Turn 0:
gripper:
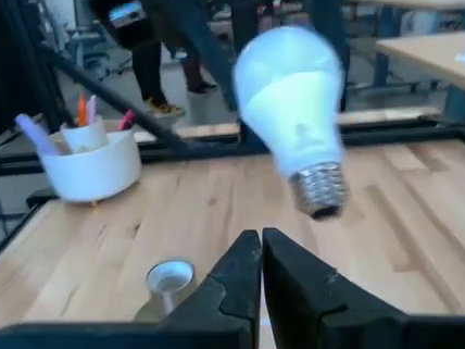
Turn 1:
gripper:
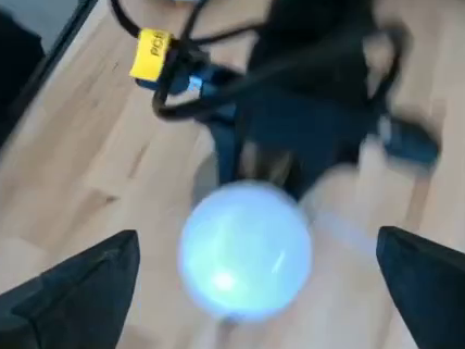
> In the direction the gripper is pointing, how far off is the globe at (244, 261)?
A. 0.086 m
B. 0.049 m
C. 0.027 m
C. 0.027 m
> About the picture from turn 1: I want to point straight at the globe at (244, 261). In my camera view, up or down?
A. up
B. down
B. down
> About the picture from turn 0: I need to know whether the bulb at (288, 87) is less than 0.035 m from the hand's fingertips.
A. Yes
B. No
B. No
